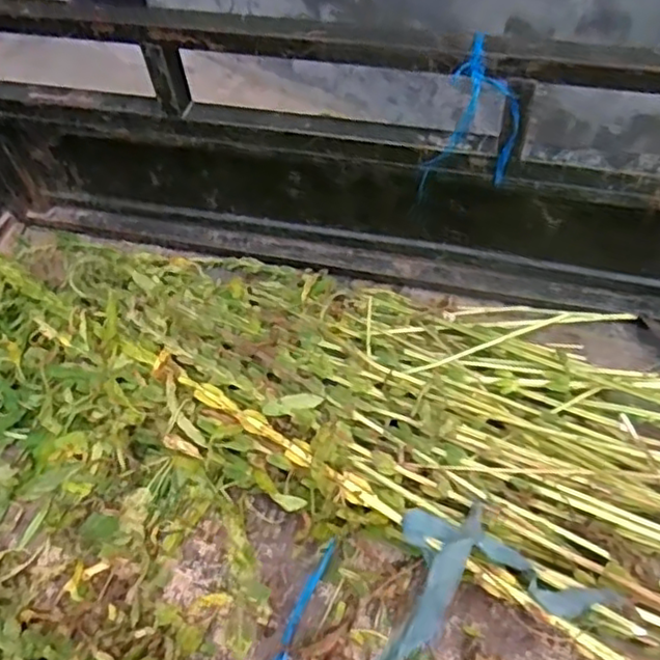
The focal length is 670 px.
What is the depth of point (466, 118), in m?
0.755
